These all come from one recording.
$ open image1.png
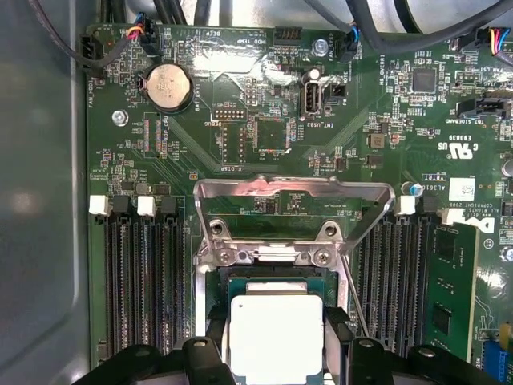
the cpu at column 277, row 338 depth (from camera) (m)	0.140
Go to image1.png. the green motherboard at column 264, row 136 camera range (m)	0.155
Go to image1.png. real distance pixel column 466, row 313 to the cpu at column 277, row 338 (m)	0.080
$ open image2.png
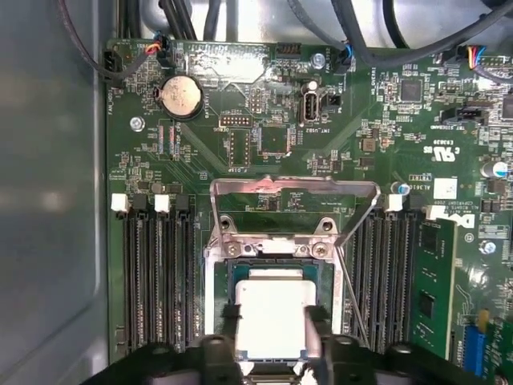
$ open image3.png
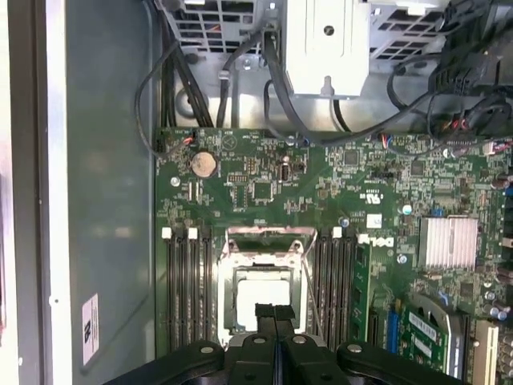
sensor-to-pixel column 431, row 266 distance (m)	0.270
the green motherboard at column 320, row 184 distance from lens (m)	0.271
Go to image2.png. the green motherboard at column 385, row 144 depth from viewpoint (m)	0.173
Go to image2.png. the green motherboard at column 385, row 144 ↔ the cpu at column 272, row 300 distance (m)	0.104
